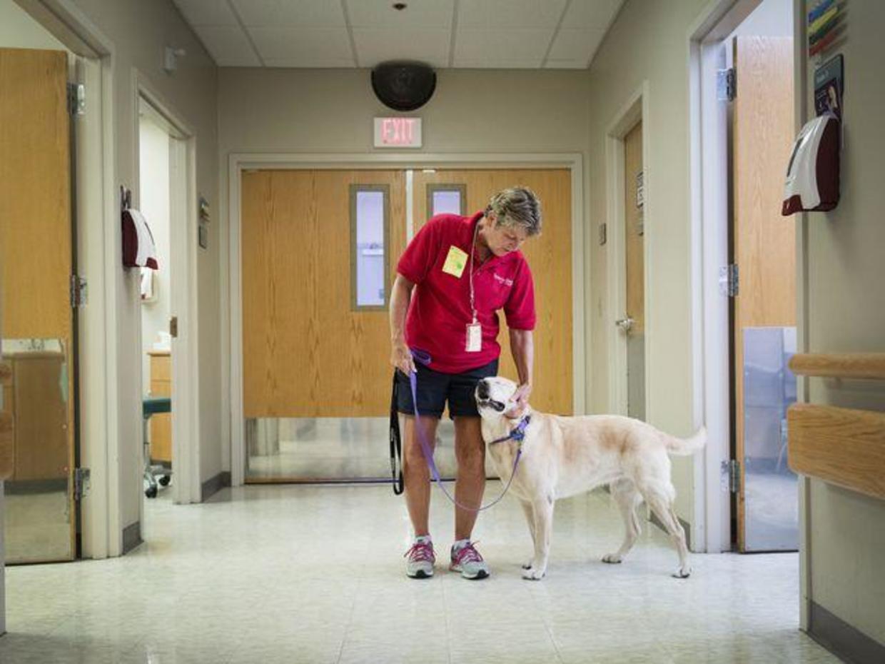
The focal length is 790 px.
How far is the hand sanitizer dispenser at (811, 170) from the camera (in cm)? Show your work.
Endpoints: (821, 114), (819, 212)
True size ≈ 24.3 cm
Size in pixels = sqrt((821 - 819)^2 + (212 - 114)^2) = 98 px
Distance from the camera = focal length * true size / size in pixels = 790 * 24.3 / 98 = 195.9 cm
